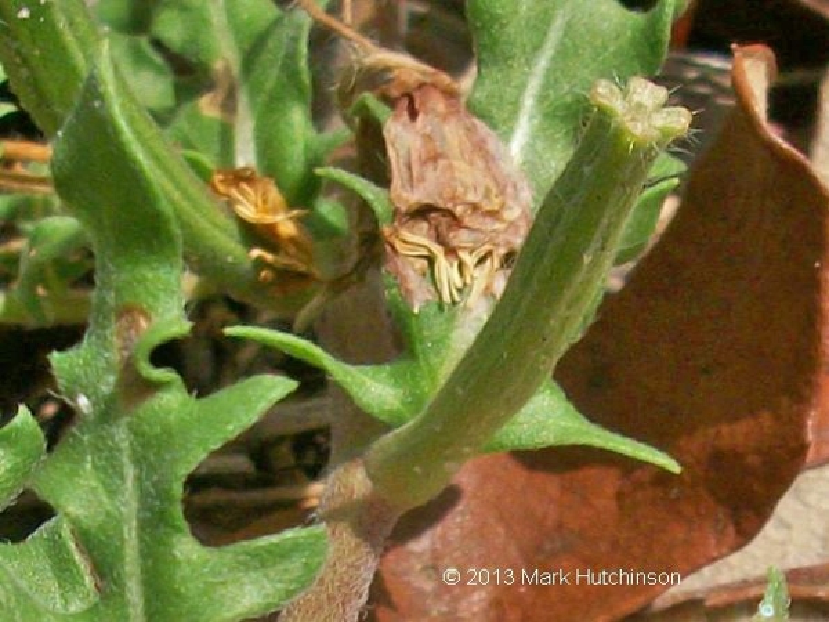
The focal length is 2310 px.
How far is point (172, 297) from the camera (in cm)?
16.2
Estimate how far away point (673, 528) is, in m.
0.189
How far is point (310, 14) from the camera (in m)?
0.192
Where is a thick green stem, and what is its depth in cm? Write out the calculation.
Position in the image: (536, 295)
Endpoints: (404, 506), (665, 91)
Size in pixels = sqrt((665 - 404)^2 + (506 - 91)^2) = 490 px
Real size ≈ 3.0 cm
Depth = focal length * real size / size in pixels = 2310 * 3.0 / 490 = 14.1 cm
